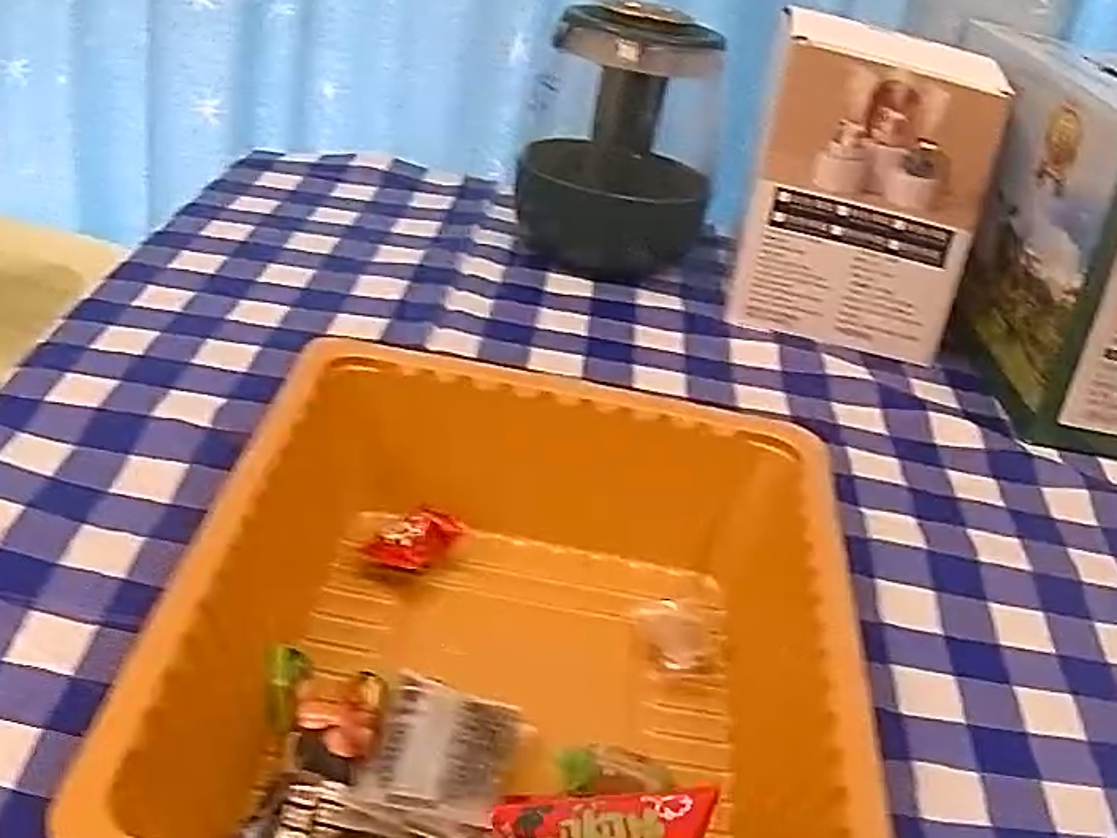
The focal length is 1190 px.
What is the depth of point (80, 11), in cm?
104.2
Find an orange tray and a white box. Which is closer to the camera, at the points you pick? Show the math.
Orange tray: pixel (596, 507), depth: about 48.2 cm
White box: pixel (878, 141), depth: about 63.0 cm
Depths: 48.2 < 63.0
Closer to the camera: orange tray
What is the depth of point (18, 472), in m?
0.45
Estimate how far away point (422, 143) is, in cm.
102.7
